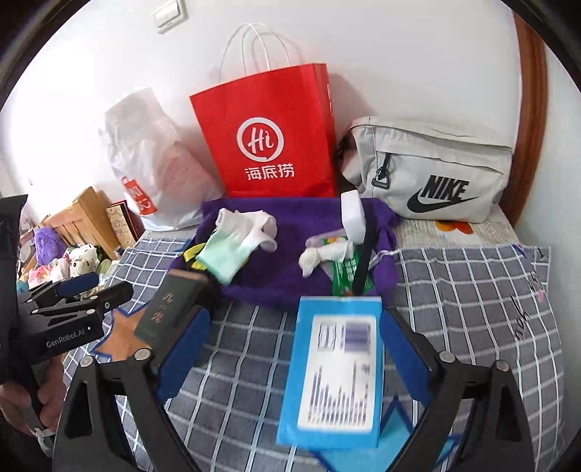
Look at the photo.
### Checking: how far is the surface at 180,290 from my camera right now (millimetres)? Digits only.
267

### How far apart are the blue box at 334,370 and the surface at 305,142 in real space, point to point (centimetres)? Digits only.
32.3

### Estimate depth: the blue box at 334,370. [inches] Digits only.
6.9

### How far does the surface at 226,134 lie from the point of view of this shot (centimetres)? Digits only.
35.0

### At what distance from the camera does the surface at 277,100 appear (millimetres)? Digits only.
292

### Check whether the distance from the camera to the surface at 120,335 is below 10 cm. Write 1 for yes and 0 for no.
0

